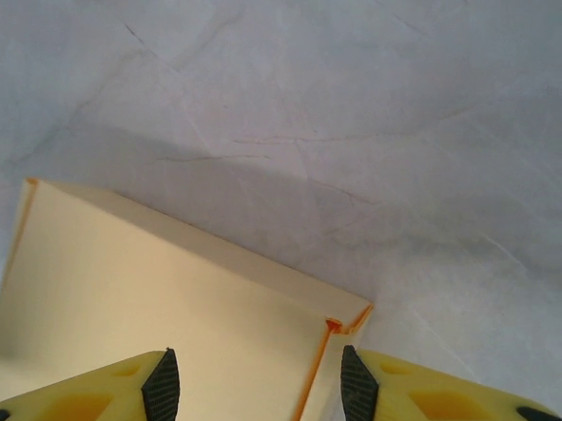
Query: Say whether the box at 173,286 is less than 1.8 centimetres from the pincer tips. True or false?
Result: False
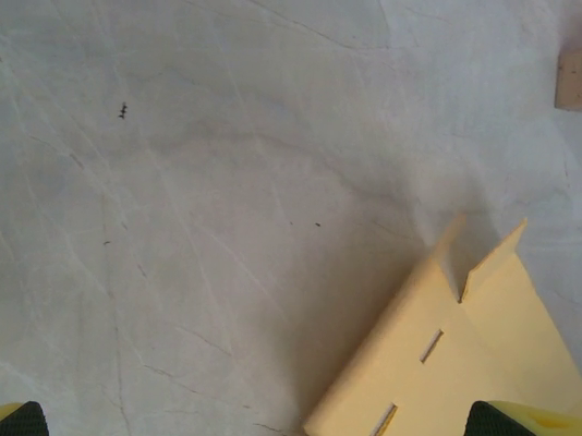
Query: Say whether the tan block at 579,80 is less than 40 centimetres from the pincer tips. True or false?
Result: True
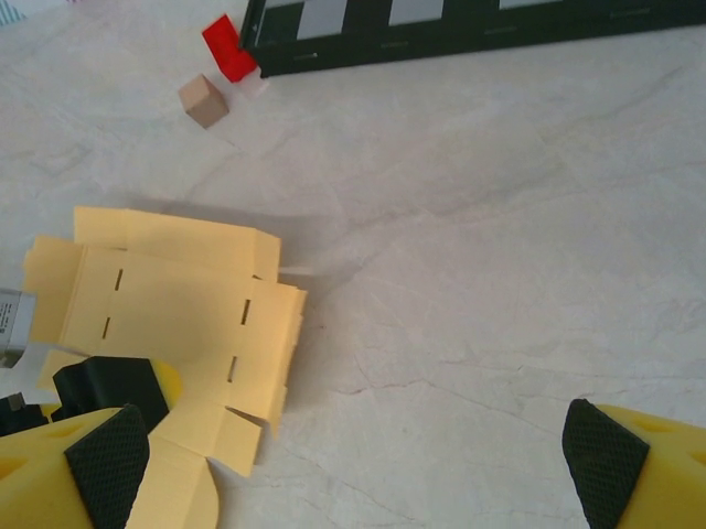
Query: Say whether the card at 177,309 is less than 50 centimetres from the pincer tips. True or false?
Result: True
